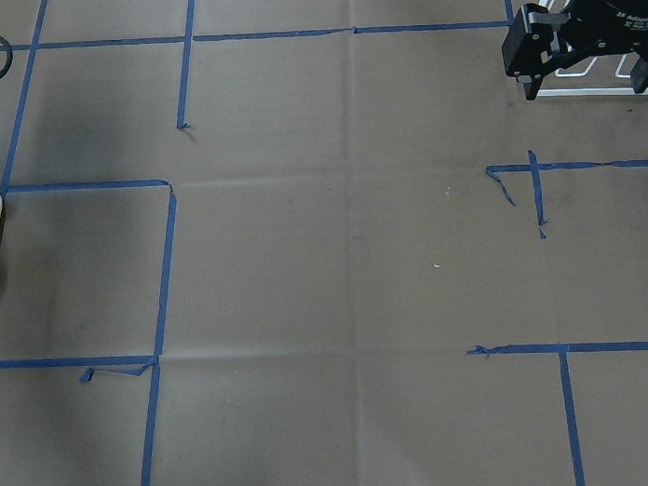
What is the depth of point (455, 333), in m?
0.789
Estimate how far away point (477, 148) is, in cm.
89.0
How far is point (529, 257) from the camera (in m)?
0.825
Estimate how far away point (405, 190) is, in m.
0.869
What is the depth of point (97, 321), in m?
0.825
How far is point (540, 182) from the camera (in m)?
0.865
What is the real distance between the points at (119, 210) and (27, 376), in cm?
23.3
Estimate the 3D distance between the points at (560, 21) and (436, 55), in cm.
48.2
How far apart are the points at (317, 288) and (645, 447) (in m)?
0.414
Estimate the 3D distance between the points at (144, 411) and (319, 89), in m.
0.486
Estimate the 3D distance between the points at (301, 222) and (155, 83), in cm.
31.4
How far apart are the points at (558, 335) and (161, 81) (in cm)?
64.8
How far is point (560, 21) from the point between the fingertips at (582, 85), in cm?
10.8
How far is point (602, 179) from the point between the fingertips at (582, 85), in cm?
33.7
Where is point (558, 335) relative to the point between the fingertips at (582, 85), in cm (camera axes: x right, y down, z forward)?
5.2, 26.8, 21.6
